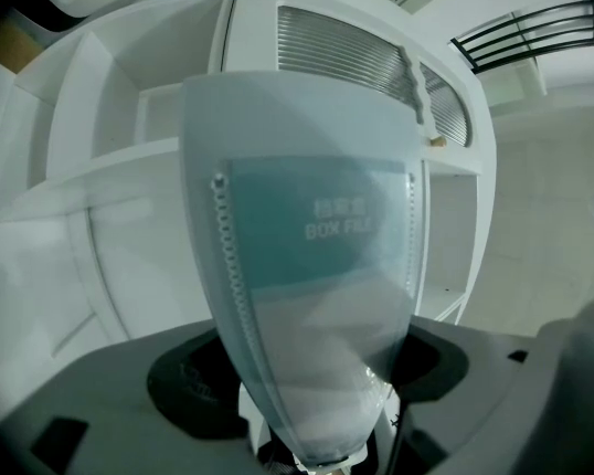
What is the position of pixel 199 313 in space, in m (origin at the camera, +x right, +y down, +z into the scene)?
(-0.268, 0.205, 0.409)

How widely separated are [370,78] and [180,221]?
46.9 centimetres

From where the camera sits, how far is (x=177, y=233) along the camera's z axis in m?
0.36

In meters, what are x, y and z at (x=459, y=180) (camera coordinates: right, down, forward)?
(0.524, -0.184, 0.378)

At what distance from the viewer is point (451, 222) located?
43.6cm

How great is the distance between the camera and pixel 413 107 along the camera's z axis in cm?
20.0

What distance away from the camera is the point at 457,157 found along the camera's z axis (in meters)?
0.25

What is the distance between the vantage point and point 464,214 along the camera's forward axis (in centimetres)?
38.7

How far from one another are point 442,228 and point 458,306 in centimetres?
29.3

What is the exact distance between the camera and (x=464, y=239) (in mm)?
397

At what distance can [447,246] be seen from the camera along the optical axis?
0.46 m

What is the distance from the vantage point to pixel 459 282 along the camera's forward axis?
418 mm

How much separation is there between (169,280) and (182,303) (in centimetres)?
7.1

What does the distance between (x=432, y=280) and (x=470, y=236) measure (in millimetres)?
229

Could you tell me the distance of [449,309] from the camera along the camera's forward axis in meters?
0.37

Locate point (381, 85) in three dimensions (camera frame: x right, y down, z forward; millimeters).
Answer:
(122, -231, 177)
